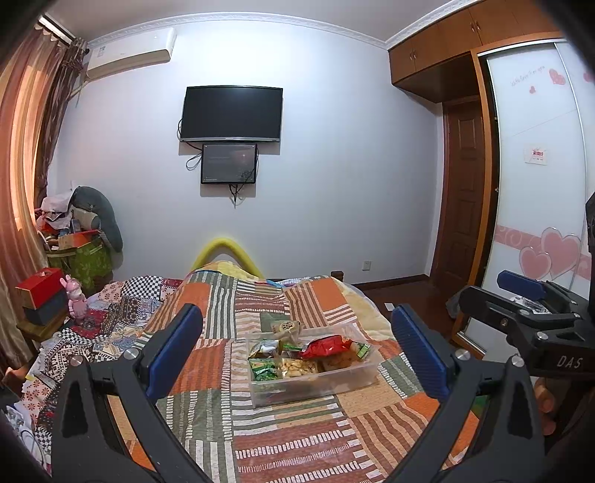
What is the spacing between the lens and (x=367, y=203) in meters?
1.92

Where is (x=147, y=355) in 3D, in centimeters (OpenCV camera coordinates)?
(-5.8, 4.4, 6.5)

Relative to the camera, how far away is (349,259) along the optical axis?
2.02 metres

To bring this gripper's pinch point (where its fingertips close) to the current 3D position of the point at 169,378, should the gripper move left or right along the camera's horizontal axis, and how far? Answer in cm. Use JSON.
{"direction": "left", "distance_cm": 5.2}

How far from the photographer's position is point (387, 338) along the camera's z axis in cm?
64.8

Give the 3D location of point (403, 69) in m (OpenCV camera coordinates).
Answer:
(0.952, -1.541, 1.469)

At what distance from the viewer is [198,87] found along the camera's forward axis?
4.150ft

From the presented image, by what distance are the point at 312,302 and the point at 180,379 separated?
574 mm

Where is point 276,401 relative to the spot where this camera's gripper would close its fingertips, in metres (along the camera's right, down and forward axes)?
(-0.040, 0.262, 0.213)

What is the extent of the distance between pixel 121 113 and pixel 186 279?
1.52 meters

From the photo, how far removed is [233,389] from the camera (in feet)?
1.24

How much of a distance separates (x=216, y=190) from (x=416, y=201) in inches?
73.18

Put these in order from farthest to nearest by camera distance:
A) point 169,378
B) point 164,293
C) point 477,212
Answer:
1. point 477,212
2. point 164,293
3. point 169,378

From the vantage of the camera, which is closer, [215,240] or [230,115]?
[230,115]

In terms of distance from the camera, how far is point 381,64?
5.301 feet

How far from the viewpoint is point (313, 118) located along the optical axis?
1.62 meters

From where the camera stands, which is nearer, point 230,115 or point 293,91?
point 230,115

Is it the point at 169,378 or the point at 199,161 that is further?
the point at 199,161

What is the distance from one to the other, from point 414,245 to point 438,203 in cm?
52.6

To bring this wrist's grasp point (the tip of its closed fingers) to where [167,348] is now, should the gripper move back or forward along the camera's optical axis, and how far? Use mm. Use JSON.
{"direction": "back", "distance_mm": 57}

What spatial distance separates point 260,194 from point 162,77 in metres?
1.31

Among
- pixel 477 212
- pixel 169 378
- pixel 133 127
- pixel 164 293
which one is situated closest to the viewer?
pixel 169 378

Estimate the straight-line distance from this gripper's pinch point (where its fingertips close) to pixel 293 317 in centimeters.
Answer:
68.2

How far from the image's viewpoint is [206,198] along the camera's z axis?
156.4 cm

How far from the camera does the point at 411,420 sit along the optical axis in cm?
27.2

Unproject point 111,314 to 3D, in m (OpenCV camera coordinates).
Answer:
(-0.835, 0.331, 0.726)

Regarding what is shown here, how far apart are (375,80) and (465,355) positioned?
2.29 meters
